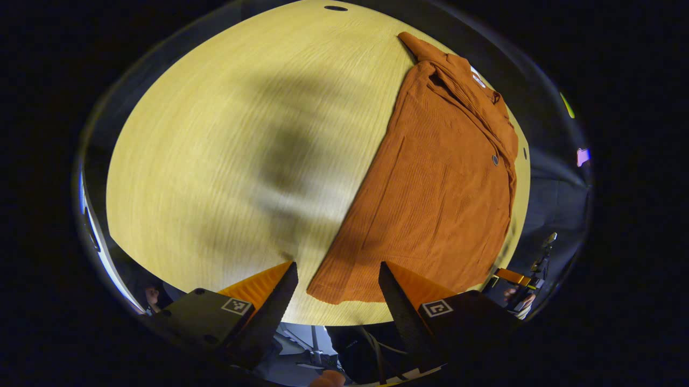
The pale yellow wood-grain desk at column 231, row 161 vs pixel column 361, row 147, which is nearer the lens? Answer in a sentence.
That would be the pale yellow wood-grain desk at column 231, row 161.
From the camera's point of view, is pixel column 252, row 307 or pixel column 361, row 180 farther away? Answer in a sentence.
Pixel column 361, row 180, it's more distant.
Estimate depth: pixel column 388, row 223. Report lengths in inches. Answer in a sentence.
It's roughly 7.4 in from the lens.
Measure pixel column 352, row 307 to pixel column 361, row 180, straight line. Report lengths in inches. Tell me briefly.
Just about 8.0 in.
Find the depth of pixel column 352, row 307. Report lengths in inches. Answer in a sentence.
The depth is 8.1 in.
